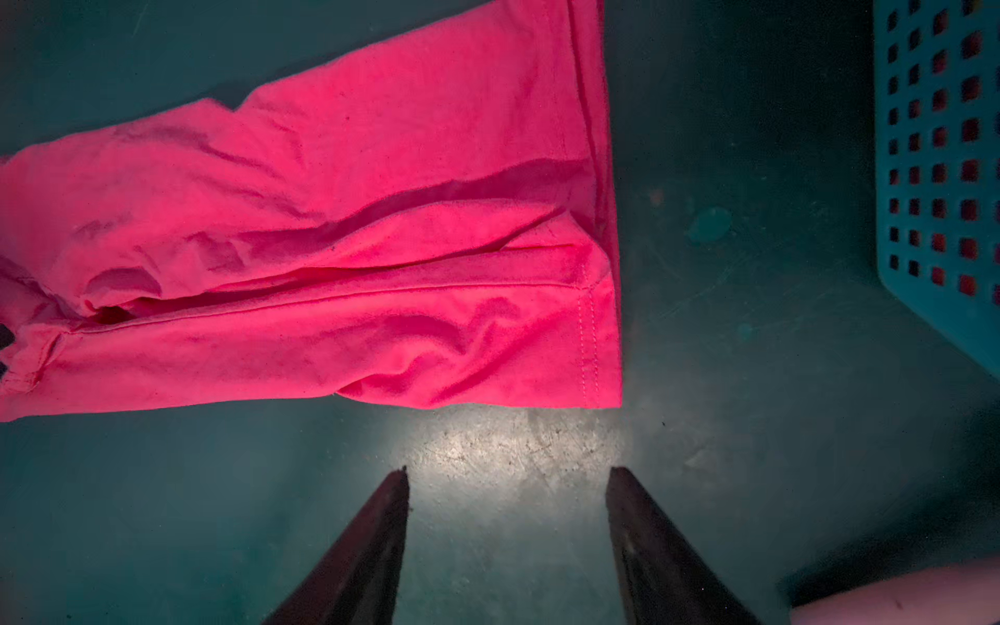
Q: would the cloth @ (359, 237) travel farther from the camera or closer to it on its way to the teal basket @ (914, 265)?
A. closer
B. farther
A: A
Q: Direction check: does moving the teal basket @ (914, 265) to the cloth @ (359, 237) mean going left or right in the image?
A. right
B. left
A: B
